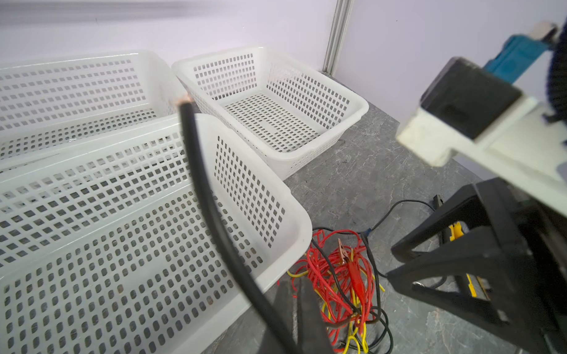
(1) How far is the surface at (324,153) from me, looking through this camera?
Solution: 46.6 centimeters.
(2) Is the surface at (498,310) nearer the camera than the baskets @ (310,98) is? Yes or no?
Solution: Yes.
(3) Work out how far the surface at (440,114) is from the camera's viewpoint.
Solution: 10.1 centimeters.
